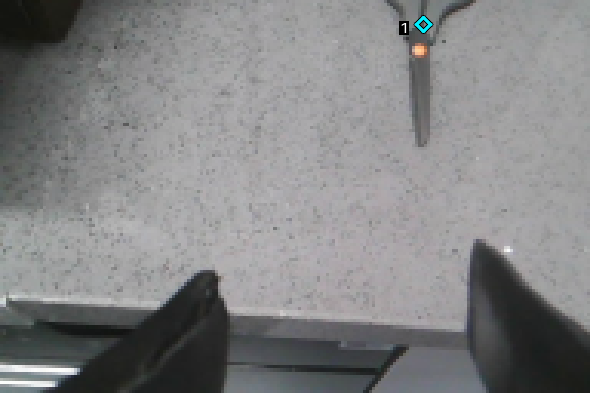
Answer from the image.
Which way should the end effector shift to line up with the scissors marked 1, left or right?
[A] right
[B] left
[A] right
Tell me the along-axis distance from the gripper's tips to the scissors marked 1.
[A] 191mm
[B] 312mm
[B] 312mm
